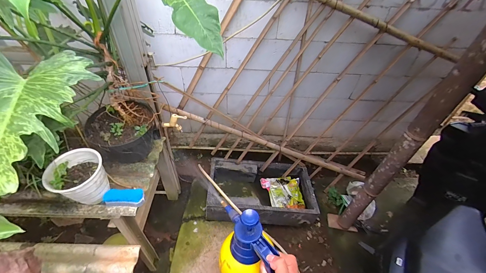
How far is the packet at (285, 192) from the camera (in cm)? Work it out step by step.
Edge pixels: (260, 179), (304, 208)
Real span across the view ≈ 41.4 cm
Span in pixels = sqrt((304 - 260)^2 + (208 - 179)^2) = 53 px
Focal length ≈ 220 px
Distance from the camera = focal length * real span / span in pixels = 220 * 41.4 / 53 = 171.8 cm
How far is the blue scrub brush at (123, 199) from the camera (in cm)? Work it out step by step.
Edge pixels: (102, 198), (144, 198)
Real span across the view ≈ 16.6 cm
Span in pixels = 144 - 102 = 42 px
Distance from the camera = focal length * real span / span in pixels = 220 * 16.6 / 42 = 87.0 cm
